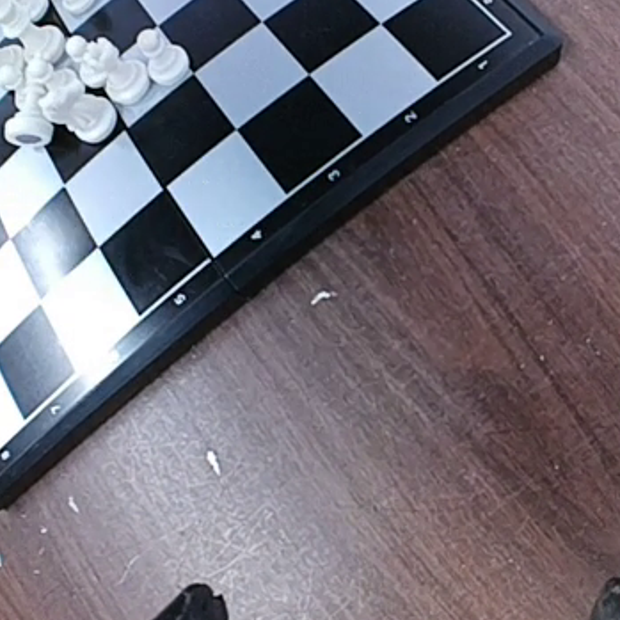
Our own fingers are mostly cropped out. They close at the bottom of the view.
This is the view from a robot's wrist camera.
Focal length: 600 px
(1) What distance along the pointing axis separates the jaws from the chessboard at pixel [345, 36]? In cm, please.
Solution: roughly 15.8 cm
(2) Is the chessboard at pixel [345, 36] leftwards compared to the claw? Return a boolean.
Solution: true
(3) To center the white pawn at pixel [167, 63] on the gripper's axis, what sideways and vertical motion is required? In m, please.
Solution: 0.086 m to the left and 0.085 m up
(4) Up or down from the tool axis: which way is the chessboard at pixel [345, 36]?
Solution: up
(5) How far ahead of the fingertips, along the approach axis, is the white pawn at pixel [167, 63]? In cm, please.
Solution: roughly 15.3 cm
